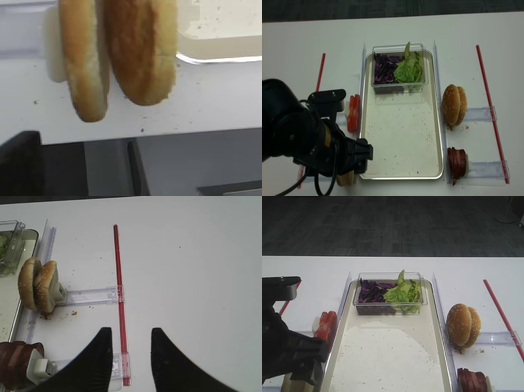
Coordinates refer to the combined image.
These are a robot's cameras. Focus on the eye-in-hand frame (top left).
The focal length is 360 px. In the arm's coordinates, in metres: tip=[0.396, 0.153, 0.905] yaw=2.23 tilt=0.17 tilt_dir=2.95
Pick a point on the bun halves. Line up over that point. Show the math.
Bun halves: pixel (121, 28)
Going straight down, the gripper lands at: (148, 96)
Gap right in the picture ≈ -0.011 m
Gap up in the picture ≈ 0.029 m
Picture right, in the arm's axes = (cos(yaw), sin(yaw)) = (cos(2.23), sin(2.23)) = (-0.612, 0.790)
Picture up, in the arm's axes = (-sin(yaw), cos(yaw)) = (-0.790, -0.612)
Move = gap right × picture right + gap up × picture up = -0.011 × (-0.612, 0.790) + 0.029 × (-0.790, -0.612) = (-0.016, -0.026) m
Goal = tip + move = (0.396, 0.153) + (-0.016, -0.026) = (0.380, 0.127) m
Length of the move = √((-0.016)² + (-0.026)²) = 0.031 m
Lined up already (within 0.02 m)? 0.031 ≥ 0.02, so no
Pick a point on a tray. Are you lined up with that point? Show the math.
Tray: pixel (259, 47)
Going straight down, the gripper lands at: (148, 96)
Gap right in the picture ≈ 0.078 m
Gap up in the picture ≈ 0.011 m
Picture right, in the arm's axes = (cos(yaw), sin(yaw)) = (cos(2.23), sin(2.23)) = (-0.612, 0.790)
Picture up, in the arm's axes = (-sin(yaw), cos(yaw)) = (-0.790, -0.612)
Move = gap right × picture right + gap up × picture up = 0.078 × (-0.612, 0.790) + 0.011 × (-0.790, -0.612) = (-0.056, 0.055) m
Goal = tip + move = (0.396, 0.153) + (-0.056, 0.055) = (0.340, 0.208) m
Length of the move = √((-0.056)² + 0.055²) = 0.078 m
Lined up (within 0.02 m)? 0.078 ≥ 0.02, so no
